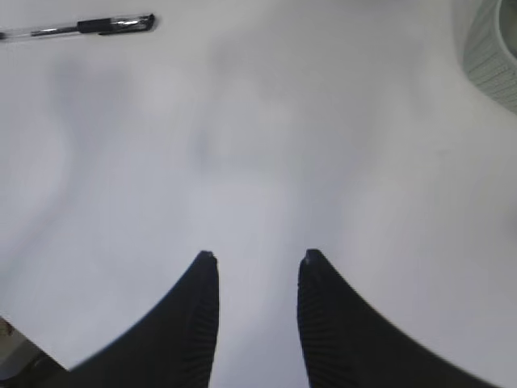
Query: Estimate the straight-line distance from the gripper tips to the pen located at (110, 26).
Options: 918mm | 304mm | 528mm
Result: 304mm
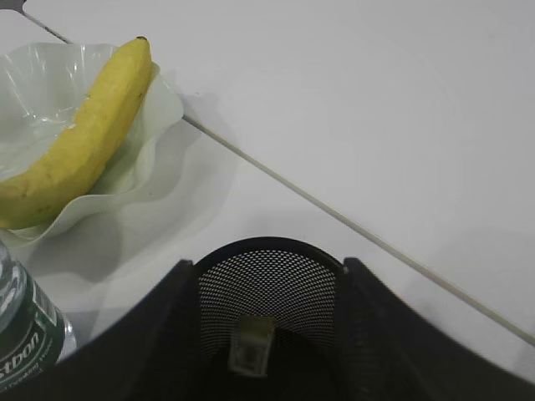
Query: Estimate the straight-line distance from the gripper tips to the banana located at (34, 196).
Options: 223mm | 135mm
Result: 223mm
